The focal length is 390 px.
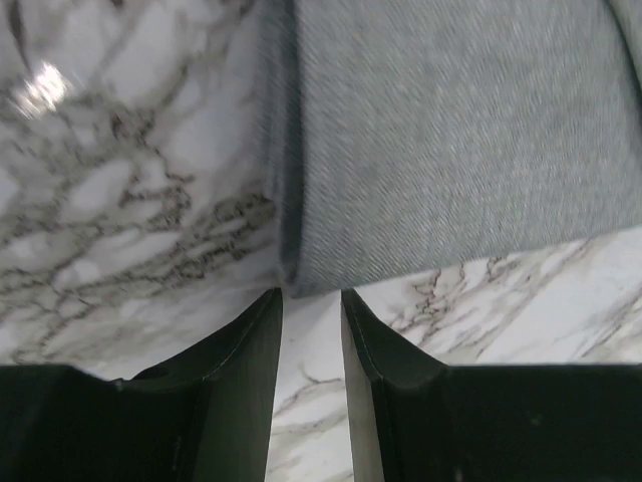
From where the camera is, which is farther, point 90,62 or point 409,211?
point 409,211

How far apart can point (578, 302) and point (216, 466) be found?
221 millimetres

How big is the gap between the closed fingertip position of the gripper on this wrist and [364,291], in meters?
0.029

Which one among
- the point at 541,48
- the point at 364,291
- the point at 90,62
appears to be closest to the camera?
the point at 90,62

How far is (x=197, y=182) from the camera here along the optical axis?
12.0cm

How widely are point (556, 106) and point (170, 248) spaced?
0.140 meters

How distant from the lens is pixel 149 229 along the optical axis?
12.4cm

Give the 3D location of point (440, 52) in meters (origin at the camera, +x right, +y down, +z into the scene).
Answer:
(0.035, -0.057, 0.116)

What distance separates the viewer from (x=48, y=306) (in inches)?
5.02

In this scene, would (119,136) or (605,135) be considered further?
(605,135)

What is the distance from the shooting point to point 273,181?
12.7 centimetres

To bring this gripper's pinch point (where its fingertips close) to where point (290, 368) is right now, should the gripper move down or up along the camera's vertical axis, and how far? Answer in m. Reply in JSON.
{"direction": "down", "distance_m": 0.036}

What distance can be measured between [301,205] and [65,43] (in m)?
0.071

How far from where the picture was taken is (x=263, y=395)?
10.9 cm

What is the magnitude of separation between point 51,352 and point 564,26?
0.672 feet

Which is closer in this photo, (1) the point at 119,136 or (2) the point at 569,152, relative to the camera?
(1) the point at 119,136

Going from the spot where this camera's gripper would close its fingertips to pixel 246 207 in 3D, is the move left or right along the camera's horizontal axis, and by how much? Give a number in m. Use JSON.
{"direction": "left", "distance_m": 0.019}

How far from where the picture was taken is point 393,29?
110mm

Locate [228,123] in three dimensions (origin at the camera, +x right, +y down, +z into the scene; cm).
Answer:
(-2.8, -3.5, 11.3)

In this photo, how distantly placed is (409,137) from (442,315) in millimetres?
102

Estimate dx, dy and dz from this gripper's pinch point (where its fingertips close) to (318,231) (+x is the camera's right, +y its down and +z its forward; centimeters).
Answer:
(0.5, -2.3, -3.1)

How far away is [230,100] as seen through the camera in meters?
0.110

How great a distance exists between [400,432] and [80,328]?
13.1cm

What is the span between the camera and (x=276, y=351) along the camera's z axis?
5.29 inches

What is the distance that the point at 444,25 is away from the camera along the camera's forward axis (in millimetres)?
114

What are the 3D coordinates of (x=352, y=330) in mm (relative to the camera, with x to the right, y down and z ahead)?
(7, 21, 98)

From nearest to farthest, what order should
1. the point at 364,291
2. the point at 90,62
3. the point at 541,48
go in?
the point at 90,62
the point at 541,48
the point at 364,291
